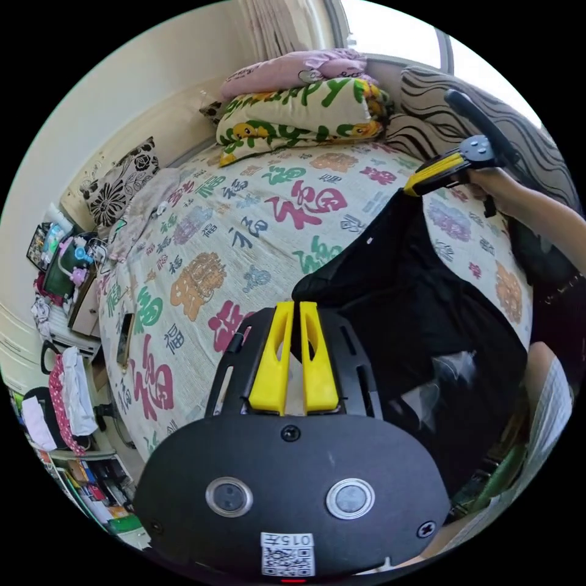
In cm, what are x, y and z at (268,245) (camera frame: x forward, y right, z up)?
(44.6, -6.8, 14.3)

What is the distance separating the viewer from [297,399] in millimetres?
300

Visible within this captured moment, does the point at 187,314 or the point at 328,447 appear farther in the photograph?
the point at 187,314

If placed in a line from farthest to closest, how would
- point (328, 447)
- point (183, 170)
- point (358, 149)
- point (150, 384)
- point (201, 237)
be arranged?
point (183, 170) → point (358, 149) → point (201, 237) → point (150, 384) → point (328, 447)

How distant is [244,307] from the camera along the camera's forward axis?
15.55 inches

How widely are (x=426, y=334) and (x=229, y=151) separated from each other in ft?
3.844

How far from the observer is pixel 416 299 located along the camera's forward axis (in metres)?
0.336

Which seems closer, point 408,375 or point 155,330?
point 408,375

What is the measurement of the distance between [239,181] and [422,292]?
785 millimetres

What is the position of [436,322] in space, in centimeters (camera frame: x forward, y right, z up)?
(31.1, 32.6, -5.5)

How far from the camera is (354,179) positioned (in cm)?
51.8

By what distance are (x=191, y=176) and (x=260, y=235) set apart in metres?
0.846

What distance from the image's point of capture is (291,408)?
0.296 m

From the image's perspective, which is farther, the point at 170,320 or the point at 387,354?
the point at 170,320

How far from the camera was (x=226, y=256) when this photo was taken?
466mm

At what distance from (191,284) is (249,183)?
0.468 meters

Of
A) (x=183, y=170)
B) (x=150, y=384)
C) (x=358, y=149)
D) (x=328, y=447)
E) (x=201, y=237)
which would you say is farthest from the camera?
(x=183, y=170)

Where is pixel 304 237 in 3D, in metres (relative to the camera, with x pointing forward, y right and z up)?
(0.434, 0.028, 0.162)

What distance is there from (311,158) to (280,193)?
31.5 cm

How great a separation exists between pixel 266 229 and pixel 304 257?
157mm

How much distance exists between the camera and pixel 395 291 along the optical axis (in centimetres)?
33.5

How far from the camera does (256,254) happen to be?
444mm

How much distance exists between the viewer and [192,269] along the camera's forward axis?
1.571 ft
